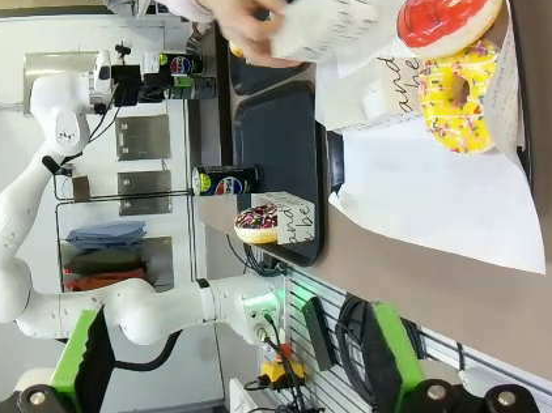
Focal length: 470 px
Of the two, the point at (370, 128) and the point at (130, 391), which one is farther back? -> Probably the point at (130, 391).
Is the point at (525, 229) further away from the camera than the point at (109, 205)? -> no
depth check: the point at (118, 218) vs the point at (497, 109), which is farther -> The point at (118, 218) is more distant.
Compute the norm of the vector from the point at (234, 68) to the point at (118, 218). Give it in mm. Roughly is fine. -> About 3558 millimetres, straight-line.
How much distance separates the camera from the point at (234, 68)? Give it in mm. Roughly is fine. -> It's about 920 millimetres away.
What is the distance between the point at (130, 391) and the point at (497, 109), measured point to point? Give it in mm. Roughly is fine. -> Close to 4853 millimetres.
